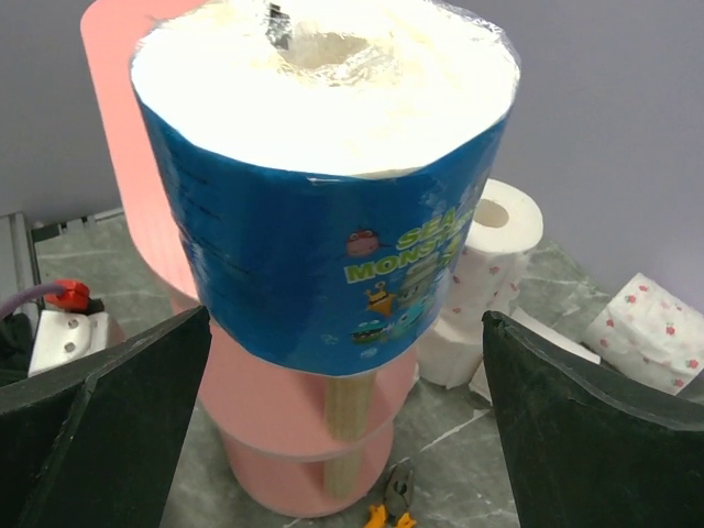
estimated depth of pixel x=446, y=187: 123 mm
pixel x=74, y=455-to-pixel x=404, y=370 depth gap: 293 mm
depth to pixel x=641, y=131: 562 mm
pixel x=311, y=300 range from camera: 144 mm
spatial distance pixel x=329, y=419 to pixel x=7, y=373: 227 mm
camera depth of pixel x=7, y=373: 333 mm
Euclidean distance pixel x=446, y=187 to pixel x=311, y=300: 52 mm
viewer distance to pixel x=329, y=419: 326 mm
